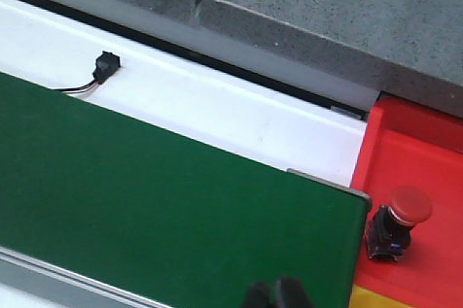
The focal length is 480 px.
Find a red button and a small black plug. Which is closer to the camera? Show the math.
Red button: pixel (410, 203), depth ~ 41.2 cm
Small black plug: pixel (108, 62), depth ~ 53.9 cm
Depths: 41.2 < 53.9
Closer: red button
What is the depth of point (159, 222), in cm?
36.7
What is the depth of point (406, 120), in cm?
56.1
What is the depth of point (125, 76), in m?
0.548
